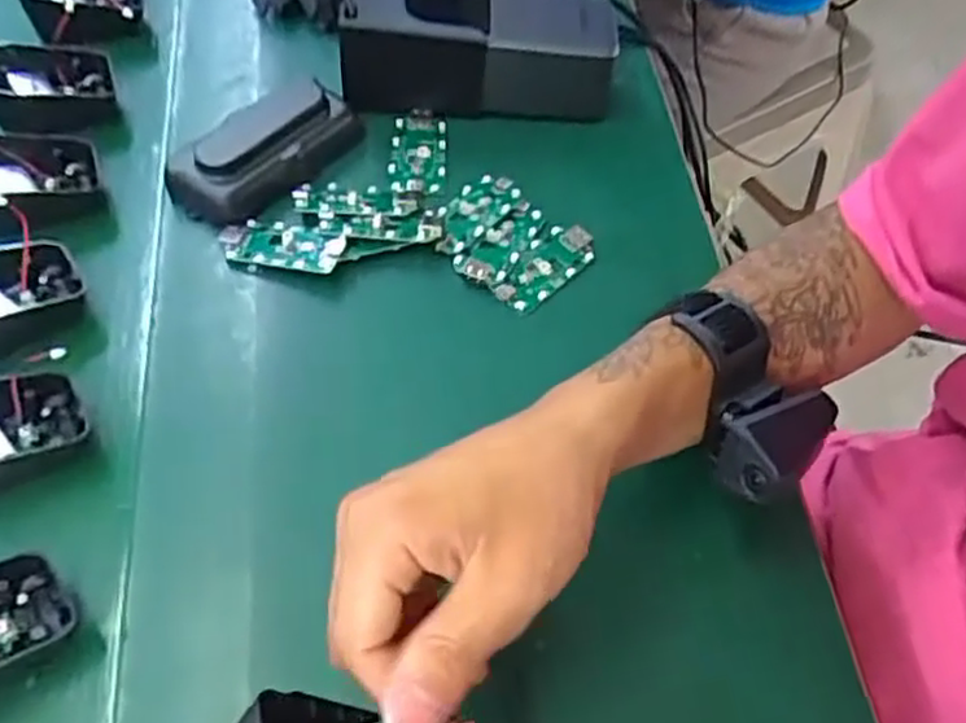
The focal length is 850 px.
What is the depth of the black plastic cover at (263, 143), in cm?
46.1
